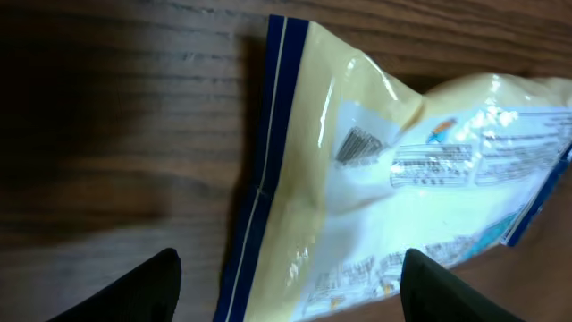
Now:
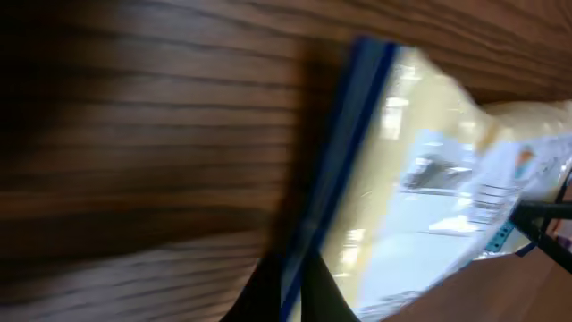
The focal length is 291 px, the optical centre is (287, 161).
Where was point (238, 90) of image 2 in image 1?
[139, 62]
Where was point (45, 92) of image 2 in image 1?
on the gripper
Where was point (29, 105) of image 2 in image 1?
on the gripper
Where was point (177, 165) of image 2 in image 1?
[87, 131]
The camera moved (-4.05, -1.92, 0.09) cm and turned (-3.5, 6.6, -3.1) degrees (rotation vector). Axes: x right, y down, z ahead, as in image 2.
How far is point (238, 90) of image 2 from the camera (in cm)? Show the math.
In image 1: (139, 62)
Lens distortion: small
With the camera's turn undone = (139, 62) rotated by (3.5, -6.6, 3.1) degrees = (96, 24)
Shift in x = 96 - 238 = -142 px
Pixels from centre = 96 - 287 = -191 px
Depth = (focal length · move right - pixels from centre · move ahead) / shift = (291 · (-4.05) - (-191) · 0.09) / (-142) = (-1178.55 - (-17.19)) / (-142) = -1161.36 / (-142) = 8.2 cm
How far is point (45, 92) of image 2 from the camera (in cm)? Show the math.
In image 1: it moves with the camera, so can't triangulate
Estimated depth ≈ 5.7 cm
